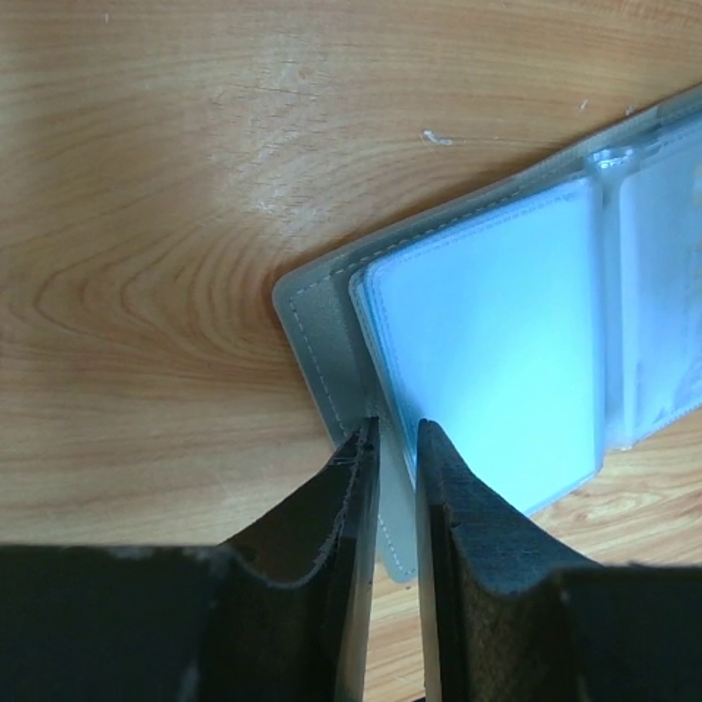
To back off from the card holder at pixel [543, 315], should the gripper slide right or left? left
Going sideways, which direction moves the gripper toward the white credit card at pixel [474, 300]: right or left? right
